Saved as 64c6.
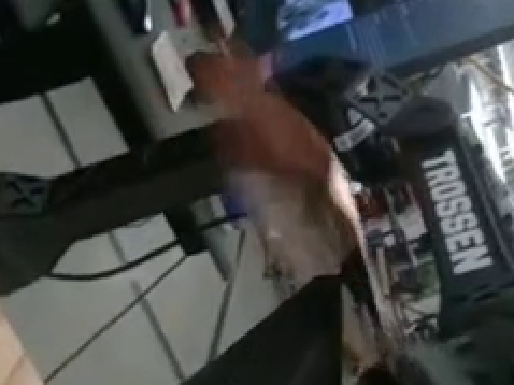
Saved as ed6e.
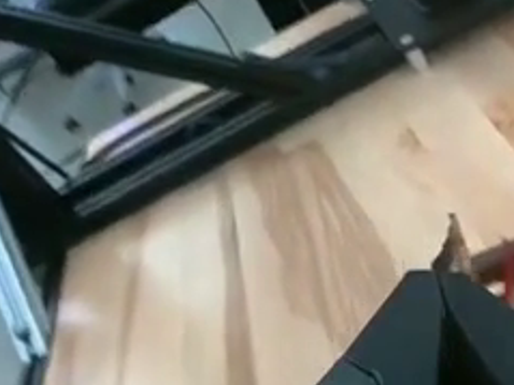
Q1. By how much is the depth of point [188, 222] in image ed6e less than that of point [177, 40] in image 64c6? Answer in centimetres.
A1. 57.8 centimeters

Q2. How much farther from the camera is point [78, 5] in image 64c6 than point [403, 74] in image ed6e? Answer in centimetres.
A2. 35.5 centimeters

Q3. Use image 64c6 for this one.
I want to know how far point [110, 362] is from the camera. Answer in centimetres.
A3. 281.2 centimeters

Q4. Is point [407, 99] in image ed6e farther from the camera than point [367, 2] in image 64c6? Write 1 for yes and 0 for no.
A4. 0

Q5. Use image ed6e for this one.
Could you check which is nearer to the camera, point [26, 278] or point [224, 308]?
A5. point [224, 308]

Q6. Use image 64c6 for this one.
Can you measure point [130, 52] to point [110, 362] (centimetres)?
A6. 211.0 centimeters

